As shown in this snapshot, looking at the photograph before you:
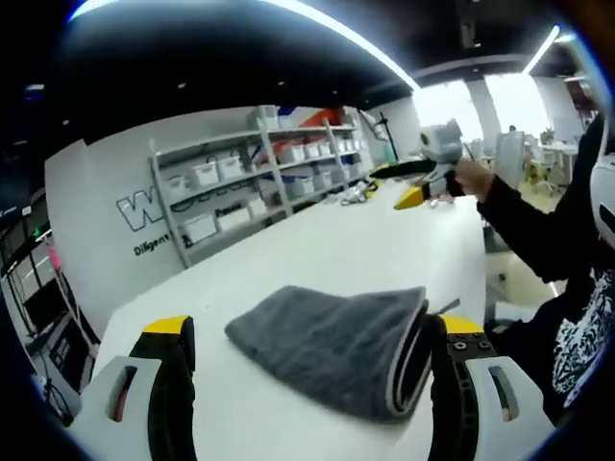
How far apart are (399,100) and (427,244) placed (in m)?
6.01

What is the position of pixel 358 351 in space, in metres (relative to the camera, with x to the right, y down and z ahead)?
(0.056, 0.143, 0.205)

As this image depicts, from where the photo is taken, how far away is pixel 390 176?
15.22 inches

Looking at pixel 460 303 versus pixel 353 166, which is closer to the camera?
pixel 460 303

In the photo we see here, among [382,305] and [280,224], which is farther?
[280,224]

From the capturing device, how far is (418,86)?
362.1 centimetres

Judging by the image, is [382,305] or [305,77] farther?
[305,77]

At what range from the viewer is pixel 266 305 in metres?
0.39

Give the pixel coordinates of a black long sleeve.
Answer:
[524, 226]

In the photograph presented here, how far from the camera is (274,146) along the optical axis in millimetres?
3367

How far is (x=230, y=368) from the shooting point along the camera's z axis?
0.843 feet

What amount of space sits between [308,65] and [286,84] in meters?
0.56

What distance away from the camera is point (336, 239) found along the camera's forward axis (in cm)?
71.4

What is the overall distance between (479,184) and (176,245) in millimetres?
2846

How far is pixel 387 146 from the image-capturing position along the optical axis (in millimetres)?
1995

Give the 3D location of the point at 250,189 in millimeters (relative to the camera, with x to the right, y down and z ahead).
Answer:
(-956, -636, 3061)

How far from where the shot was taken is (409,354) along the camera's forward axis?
6.18 inches

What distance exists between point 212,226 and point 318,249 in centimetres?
204.2
